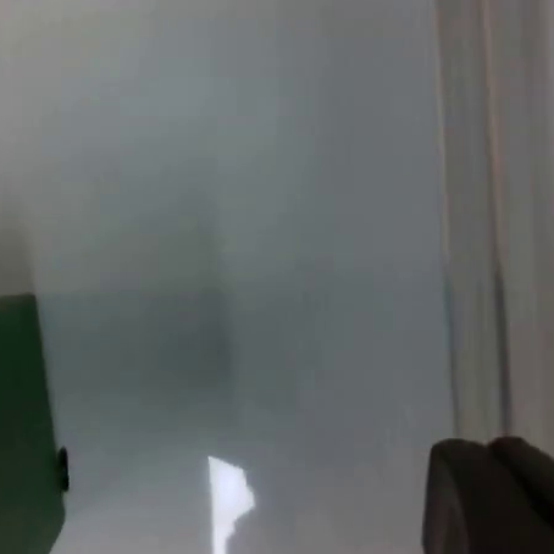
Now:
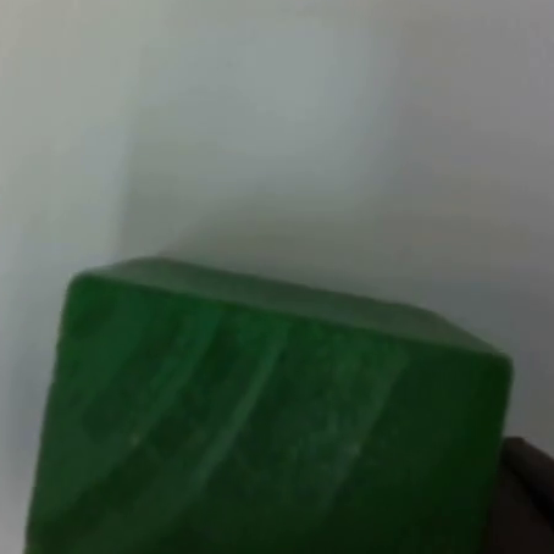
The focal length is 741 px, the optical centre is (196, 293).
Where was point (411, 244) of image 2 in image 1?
out of view
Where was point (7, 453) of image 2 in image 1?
out of view
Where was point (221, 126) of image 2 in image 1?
out of view
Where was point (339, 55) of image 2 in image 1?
out of view
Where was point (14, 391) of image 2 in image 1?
out of view
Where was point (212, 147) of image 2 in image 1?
out of view
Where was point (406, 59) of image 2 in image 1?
out of view
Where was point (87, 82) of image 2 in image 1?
out of view
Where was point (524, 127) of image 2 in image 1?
out of view
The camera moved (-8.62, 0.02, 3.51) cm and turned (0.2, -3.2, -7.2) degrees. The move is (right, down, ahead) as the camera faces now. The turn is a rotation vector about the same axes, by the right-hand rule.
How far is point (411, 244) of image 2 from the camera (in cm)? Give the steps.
Match in image 1: out of view, so can't triangulate
Depth by eye ≈ 12.6 cm
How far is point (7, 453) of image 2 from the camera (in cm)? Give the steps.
Match in image 1: out of view, so can't triangulate
Depth by eye ≈ 13.9 cm
